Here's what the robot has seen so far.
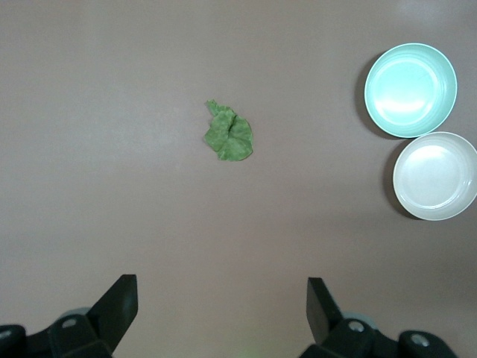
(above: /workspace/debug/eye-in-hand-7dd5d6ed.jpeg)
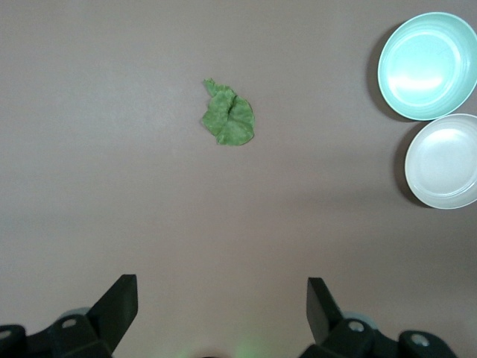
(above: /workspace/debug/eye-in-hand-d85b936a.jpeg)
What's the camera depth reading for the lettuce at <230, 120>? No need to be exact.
around 59 cm
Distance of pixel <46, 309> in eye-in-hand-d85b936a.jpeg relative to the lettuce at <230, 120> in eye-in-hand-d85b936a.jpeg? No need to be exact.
around 63 cm
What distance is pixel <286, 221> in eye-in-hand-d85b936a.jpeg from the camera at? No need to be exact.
around 64 cm
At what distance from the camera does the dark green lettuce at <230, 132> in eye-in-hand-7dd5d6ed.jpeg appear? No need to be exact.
around 64 cm
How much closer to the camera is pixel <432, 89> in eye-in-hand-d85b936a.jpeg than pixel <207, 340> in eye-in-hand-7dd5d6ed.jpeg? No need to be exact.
12 cm
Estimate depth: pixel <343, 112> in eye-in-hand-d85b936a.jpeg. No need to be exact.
around 60 cm
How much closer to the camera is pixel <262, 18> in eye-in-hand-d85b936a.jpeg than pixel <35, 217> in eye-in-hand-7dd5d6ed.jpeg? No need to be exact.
11 cm
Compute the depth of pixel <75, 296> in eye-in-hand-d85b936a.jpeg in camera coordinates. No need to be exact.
around 68 cm
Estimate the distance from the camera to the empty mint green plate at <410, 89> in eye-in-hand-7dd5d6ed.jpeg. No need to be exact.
around 63 cm
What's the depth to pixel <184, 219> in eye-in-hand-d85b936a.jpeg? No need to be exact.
around 64 cm
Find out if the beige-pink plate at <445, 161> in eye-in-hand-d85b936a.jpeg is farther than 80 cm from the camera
no
